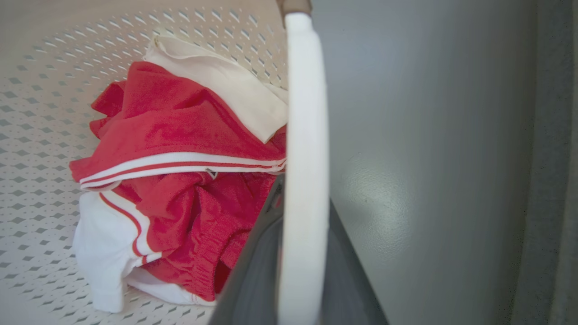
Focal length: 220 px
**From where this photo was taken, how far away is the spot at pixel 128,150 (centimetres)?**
~15.4cm

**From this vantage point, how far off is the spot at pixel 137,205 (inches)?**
~6.4in

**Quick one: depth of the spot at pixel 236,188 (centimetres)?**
~18.8cm

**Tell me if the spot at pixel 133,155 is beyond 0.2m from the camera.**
No

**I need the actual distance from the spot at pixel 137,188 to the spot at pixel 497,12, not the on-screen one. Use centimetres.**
~33.6cm

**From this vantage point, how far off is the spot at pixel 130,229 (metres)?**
~0.172m

